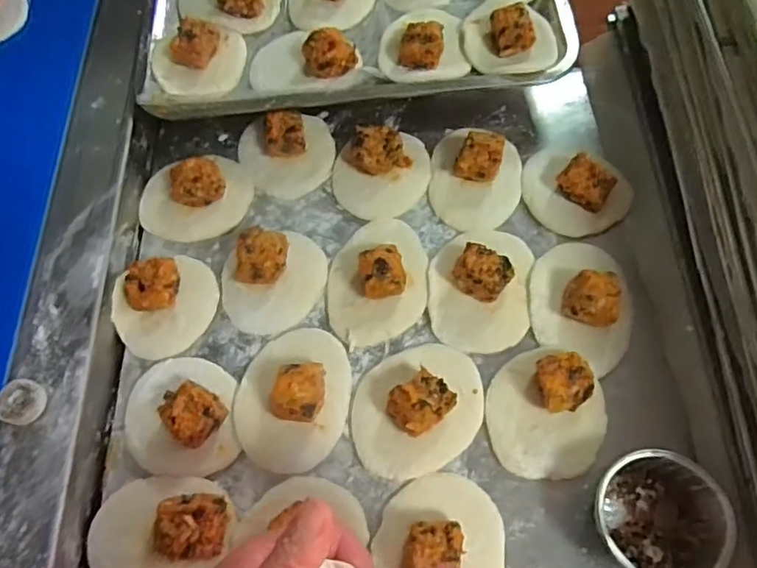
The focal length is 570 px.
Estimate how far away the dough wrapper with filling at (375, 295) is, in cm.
45.3
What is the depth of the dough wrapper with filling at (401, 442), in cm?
40.7
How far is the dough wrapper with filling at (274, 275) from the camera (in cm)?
45.4
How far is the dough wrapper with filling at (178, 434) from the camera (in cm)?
41.2
